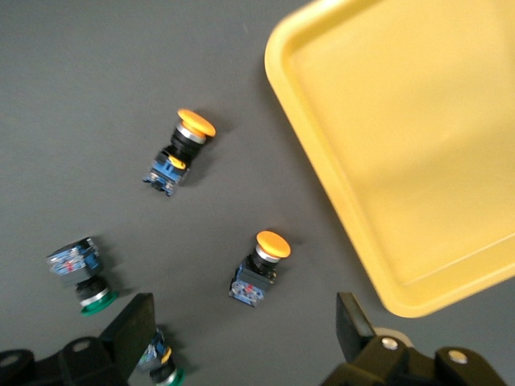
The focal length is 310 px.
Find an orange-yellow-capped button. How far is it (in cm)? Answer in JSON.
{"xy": [274, 245], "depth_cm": 32.1}
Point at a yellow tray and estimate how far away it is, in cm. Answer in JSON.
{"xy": [394, 90], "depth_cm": 30.1}
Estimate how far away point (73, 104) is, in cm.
30.3
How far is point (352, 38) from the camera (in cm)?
28.7
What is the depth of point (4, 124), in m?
0.308
